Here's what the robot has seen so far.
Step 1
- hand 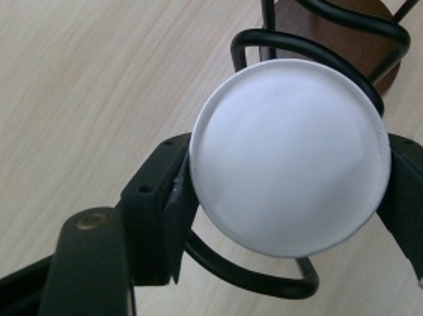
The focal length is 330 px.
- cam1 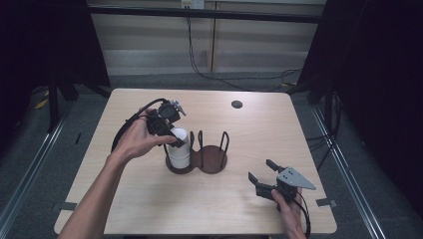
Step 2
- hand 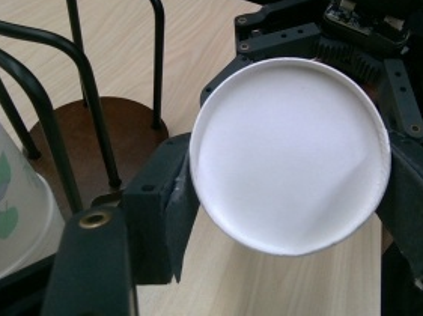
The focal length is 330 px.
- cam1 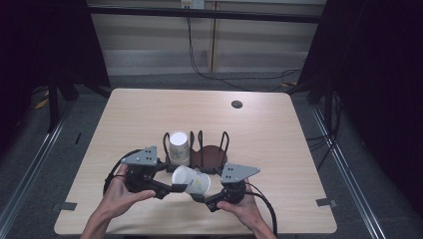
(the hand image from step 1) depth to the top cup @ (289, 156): 8.5 centimetres.
